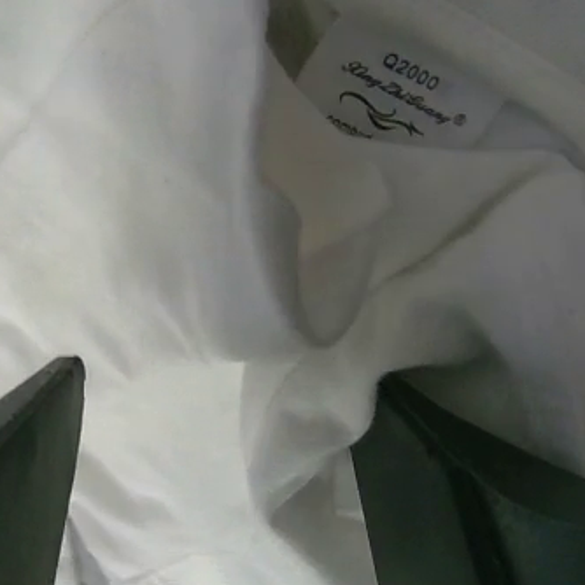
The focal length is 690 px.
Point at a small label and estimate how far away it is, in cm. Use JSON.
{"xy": [382, 88], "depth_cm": 11.1}
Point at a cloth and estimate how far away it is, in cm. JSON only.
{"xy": [48, 49], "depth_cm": 14.9}
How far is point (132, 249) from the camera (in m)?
0.16
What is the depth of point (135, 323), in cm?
17.7
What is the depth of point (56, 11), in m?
0.14
